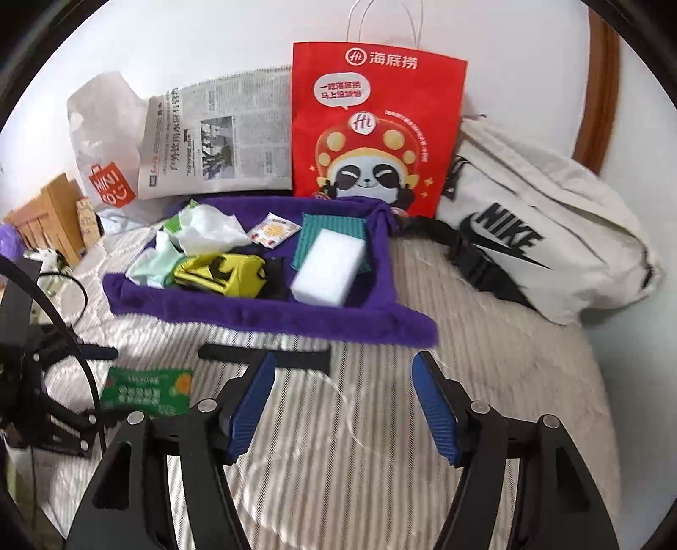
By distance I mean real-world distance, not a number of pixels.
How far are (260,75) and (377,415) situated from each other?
0.434 m

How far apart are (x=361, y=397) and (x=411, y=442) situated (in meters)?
0.059

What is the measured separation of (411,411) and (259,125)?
40.4cm

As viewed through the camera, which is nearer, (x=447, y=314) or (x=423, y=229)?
(x=447, y=314)

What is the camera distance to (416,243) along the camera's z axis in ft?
1.223

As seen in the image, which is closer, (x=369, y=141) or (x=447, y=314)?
(x=447, y=314)

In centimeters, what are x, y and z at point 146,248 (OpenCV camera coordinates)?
(-27.9, -5.6, 28.8)

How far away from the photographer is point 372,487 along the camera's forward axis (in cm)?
15.5

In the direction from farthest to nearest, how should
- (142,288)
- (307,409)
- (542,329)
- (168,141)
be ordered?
1. (168,141)
2. (542,329)
3. (142,288)
4. (307,409)

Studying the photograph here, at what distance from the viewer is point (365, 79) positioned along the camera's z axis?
0.258 m

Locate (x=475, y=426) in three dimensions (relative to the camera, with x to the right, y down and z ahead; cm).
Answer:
(4.2, 4.4, 6.7)

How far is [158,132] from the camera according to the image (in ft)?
0.971

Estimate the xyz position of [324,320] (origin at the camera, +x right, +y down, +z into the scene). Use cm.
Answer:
(-1.8, 2.9, 23.6)

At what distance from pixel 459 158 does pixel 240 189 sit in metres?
0.339

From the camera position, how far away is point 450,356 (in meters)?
0.241

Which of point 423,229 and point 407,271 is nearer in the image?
point 407,271

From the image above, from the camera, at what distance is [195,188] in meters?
0.358

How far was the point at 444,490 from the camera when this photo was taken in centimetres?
15.0

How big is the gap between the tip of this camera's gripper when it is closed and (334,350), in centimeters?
11.5

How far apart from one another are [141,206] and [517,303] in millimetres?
627

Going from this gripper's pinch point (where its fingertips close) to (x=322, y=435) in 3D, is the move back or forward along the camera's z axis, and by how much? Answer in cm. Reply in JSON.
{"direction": "forward", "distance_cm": 5.6}

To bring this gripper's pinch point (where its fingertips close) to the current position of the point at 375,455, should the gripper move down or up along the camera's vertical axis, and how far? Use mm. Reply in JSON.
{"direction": "down", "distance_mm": 96}

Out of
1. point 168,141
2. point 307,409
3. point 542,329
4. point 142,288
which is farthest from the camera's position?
point 168,141

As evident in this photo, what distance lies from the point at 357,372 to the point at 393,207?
25.9cm

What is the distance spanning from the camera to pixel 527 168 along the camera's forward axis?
0.254 metres

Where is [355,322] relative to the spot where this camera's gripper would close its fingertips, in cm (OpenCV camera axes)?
(0.9, -0.5, 10.6)

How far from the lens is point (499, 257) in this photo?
30.1cm
